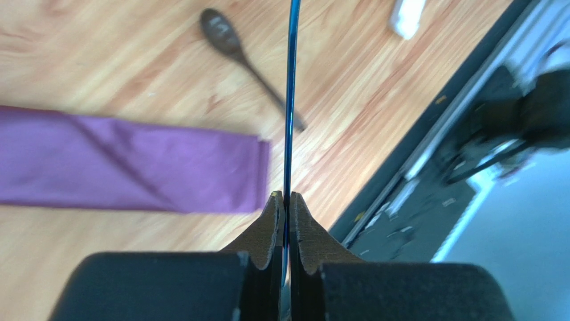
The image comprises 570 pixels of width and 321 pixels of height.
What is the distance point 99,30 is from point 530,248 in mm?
674

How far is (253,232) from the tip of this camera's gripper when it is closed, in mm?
57

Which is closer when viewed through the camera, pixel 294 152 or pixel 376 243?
pixel 294 152

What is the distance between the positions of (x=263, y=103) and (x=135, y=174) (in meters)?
0.151

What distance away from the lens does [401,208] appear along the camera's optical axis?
39.3 cm

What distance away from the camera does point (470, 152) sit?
0.420 meters

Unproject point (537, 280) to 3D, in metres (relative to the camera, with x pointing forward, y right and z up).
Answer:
(0.484, 0.421, -0.198)

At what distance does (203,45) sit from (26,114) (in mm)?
167

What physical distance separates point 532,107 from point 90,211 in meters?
0.484

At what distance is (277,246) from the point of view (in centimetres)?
8.4

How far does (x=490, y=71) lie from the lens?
1.433ft

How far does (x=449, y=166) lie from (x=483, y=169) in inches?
2.02

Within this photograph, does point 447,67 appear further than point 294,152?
Yes

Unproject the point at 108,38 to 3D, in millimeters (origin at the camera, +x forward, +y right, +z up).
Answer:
(277, -175, 121)

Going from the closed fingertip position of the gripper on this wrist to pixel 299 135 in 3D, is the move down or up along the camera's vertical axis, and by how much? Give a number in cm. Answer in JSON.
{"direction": "up", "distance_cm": 5.2}

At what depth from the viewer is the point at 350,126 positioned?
0.367m

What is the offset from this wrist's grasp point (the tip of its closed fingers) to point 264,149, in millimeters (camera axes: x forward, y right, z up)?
(154, -25, 34)

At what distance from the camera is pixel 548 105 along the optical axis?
0.311 metres

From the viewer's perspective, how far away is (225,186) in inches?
11.69

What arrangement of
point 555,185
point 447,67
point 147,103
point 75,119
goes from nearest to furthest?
1. point 75,119
2. point 147,103
3. point 447,67
4. point 555,185

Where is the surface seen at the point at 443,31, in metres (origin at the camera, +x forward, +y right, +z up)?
(0.410, 0.221, 0.189)

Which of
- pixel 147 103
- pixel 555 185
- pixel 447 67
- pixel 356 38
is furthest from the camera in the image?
pixel 555 185

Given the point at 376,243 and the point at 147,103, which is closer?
the point at 147,103

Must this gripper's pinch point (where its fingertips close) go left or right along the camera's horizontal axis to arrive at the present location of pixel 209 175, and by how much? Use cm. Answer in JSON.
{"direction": "left", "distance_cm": 8.0}

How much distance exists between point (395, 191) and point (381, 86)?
0.464 feet

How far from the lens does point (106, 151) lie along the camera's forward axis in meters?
0.262

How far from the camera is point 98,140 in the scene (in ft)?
0.858
